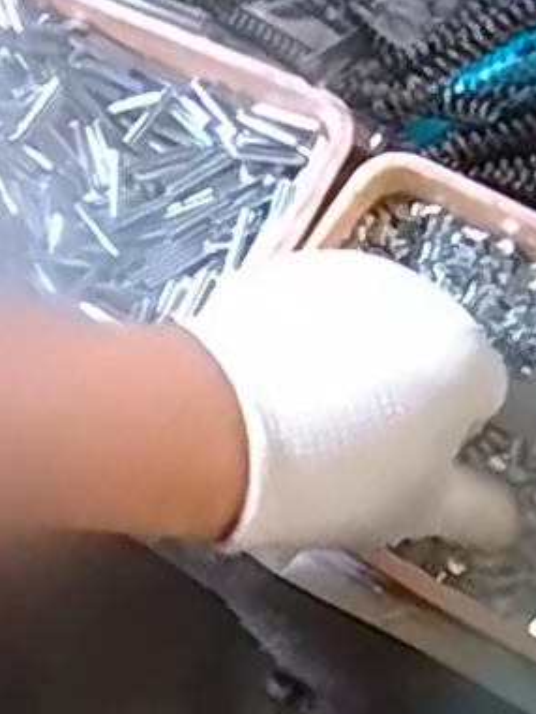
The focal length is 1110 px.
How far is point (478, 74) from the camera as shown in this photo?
1.347ft

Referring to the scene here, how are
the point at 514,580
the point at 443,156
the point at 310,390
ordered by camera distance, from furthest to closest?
the point at 443,156
the point at 514,580
the point at 310,390

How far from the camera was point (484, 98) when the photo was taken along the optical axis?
41.1 cm

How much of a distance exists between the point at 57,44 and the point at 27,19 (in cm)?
1.8

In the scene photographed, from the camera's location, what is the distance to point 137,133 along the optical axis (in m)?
0.434

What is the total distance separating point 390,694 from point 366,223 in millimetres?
615

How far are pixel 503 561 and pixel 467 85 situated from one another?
0.173 meters

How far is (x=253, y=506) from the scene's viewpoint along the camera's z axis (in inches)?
11.56

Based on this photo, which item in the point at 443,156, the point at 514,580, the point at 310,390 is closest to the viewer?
the point at 310,390

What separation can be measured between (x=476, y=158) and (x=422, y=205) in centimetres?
2.7

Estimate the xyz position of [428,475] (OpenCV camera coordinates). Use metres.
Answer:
(0.045, 0.032, 0.315)

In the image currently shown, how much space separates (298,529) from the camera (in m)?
0.306

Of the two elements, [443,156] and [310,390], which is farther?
[443,156]

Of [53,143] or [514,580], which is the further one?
[53,143]

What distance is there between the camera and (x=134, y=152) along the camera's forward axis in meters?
0.433

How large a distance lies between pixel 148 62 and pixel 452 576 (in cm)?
22.8

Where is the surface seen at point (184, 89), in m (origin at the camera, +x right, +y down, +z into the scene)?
(-0.033, -0.107, 0.436)

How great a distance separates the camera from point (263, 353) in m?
0.310

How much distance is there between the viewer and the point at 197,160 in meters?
0.431

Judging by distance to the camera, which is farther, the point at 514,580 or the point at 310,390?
the point at 514,580

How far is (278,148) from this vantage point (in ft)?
1.404

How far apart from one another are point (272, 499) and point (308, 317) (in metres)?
0.057

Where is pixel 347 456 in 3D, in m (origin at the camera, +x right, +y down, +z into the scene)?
(0.021, 0.025, 0.295)
